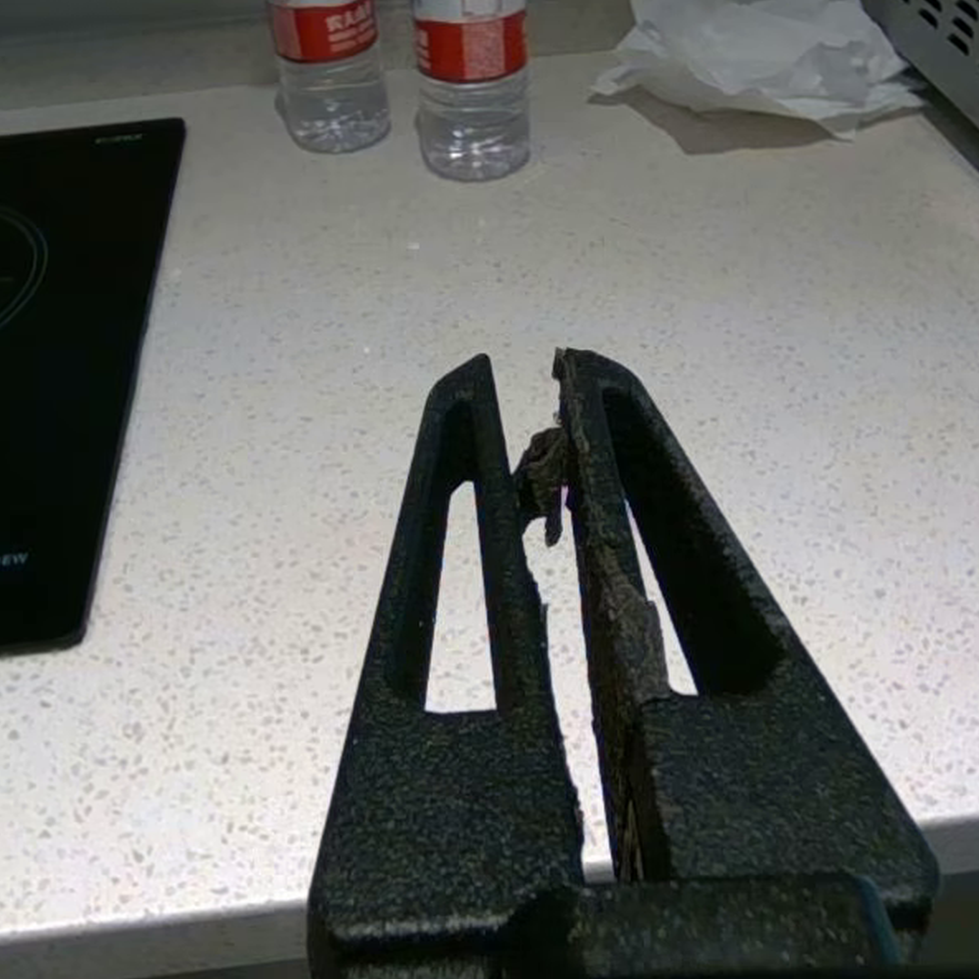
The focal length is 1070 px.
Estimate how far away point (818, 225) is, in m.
0.57
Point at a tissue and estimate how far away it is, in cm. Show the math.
Position in the image: (748, 38)
Edge pixels: (635, 14), (903, 62)
Size in pixels = √((903 - 635)² + (62 - 14)²) = 272 px
Actual size ≈ 17.2 cm
Depth = focal length × actual size / size in pixels = 1070 × 17.2 / 272 = 67.7 cm
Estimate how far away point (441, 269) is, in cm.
55.5
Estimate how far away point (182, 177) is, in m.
0.65
